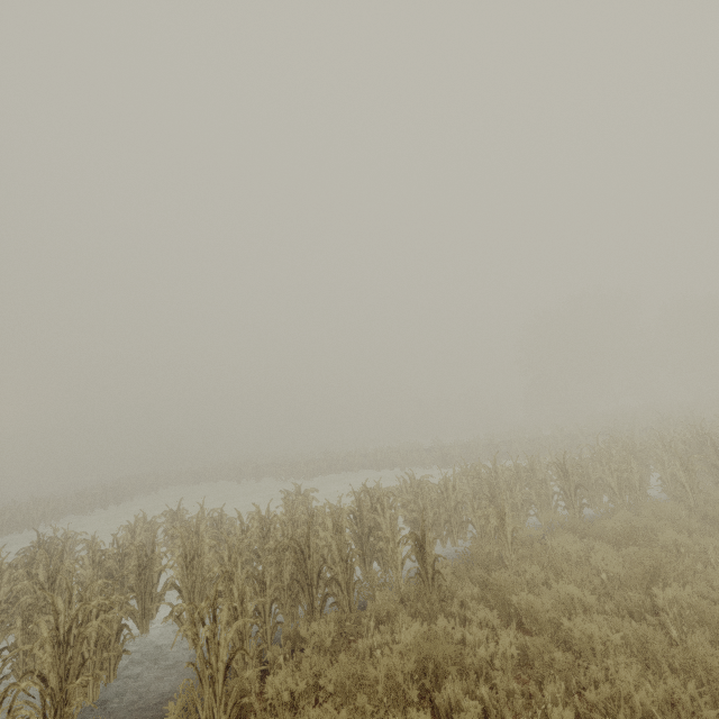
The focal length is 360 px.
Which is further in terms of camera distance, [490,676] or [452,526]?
[452,526]

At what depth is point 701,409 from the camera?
25.5 m

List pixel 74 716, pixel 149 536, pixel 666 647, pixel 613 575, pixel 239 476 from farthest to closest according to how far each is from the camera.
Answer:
pixel 239 476
pixel 149 536
pixel 613 575
pixel 74 716
pixel 666 647

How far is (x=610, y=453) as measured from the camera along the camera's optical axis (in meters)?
11.9

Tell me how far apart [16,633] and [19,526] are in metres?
23.2

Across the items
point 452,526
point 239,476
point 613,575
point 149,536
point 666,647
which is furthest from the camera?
point 239,476

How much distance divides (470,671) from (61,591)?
724cm

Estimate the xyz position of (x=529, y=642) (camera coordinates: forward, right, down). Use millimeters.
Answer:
(4551, 2155, 3577)

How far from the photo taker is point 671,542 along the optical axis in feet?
21.2

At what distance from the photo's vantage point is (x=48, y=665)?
4.52m

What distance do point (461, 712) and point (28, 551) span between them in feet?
41.4

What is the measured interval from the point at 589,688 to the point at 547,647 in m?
0.61

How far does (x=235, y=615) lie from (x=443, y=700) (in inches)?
136

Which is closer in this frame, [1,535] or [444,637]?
[444,637]

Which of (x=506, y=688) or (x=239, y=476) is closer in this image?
(x=506, y=688)

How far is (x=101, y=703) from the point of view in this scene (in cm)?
534

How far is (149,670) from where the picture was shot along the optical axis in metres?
6.03

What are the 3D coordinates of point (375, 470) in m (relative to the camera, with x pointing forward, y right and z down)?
(27.22, 1.23, 8.38)
